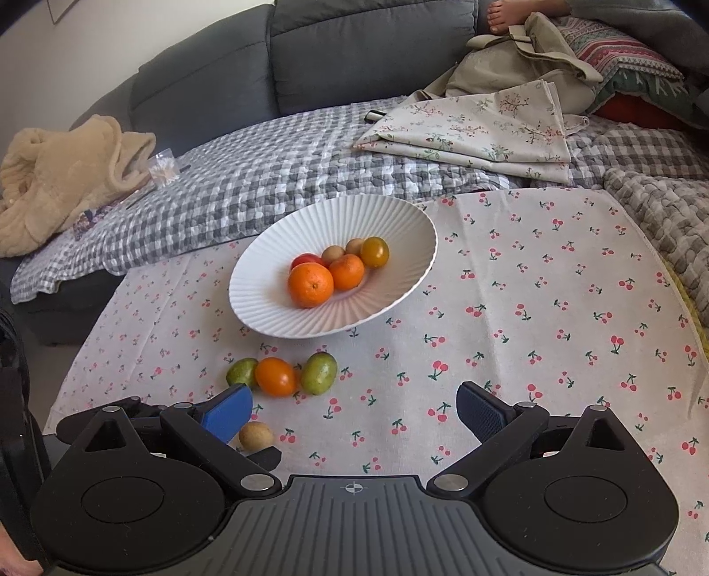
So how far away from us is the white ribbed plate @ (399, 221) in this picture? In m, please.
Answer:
0.346 metres
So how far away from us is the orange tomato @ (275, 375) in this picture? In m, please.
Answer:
0.258 metres
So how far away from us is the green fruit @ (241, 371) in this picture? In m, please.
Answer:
0.269 metres
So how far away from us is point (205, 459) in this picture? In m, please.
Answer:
0.062 metres
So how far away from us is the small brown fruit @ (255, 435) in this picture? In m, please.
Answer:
0.227 metres
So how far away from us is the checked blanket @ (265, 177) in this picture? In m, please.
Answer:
0.467 metres
